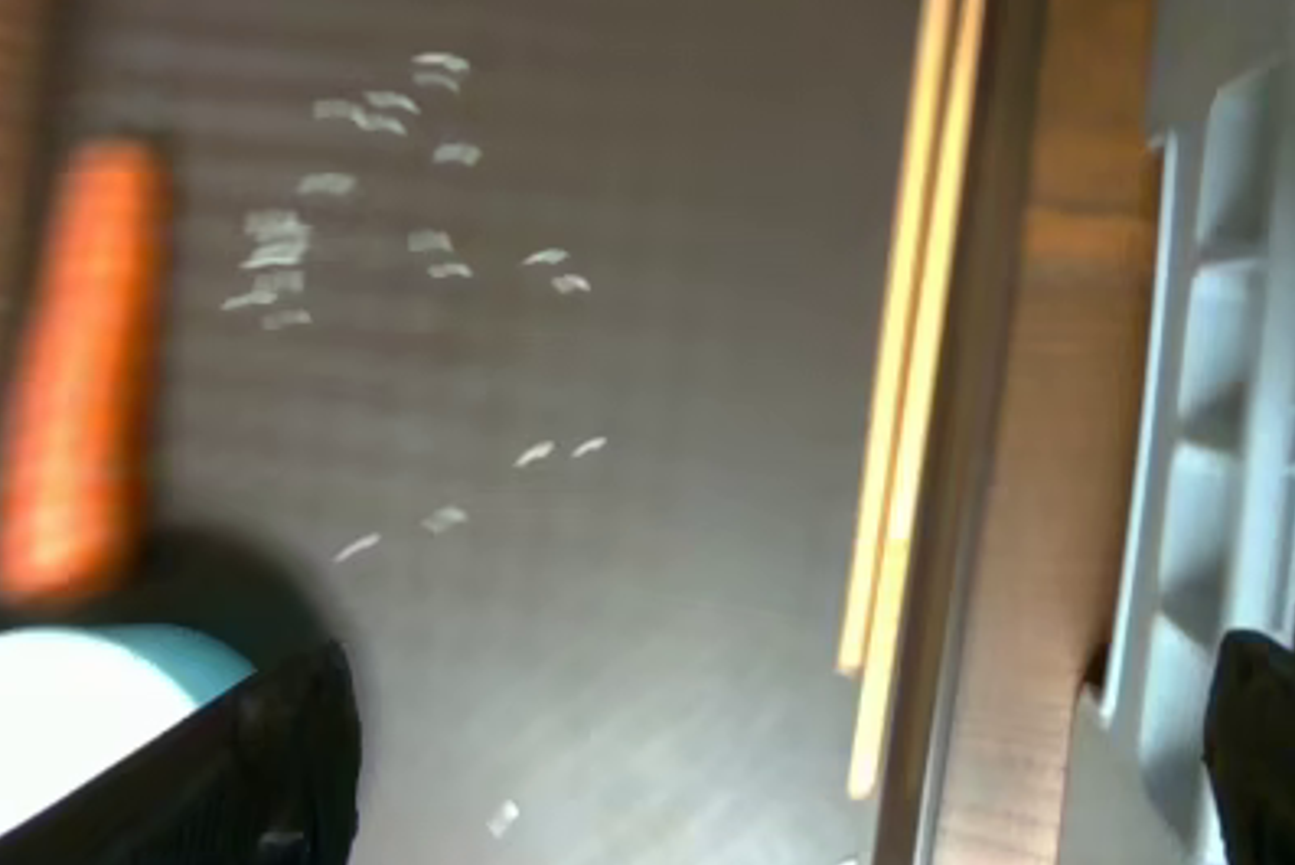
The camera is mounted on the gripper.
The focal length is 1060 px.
- Please, the length of the carrot? In centimetres, please. No need to be exact. Spell it out.
- fourteen centimetres
